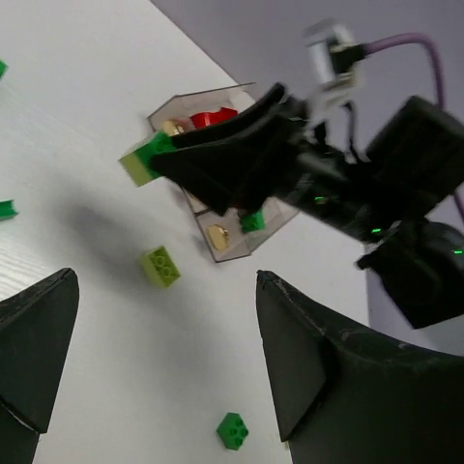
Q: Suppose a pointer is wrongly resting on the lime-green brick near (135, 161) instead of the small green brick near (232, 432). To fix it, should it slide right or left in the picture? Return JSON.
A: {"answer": "right"}
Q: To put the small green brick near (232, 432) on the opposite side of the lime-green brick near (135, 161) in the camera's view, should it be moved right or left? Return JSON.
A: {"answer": "left"}
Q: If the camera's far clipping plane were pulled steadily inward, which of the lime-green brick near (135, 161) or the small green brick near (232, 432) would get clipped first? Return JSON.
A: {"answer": "the small green brick"}
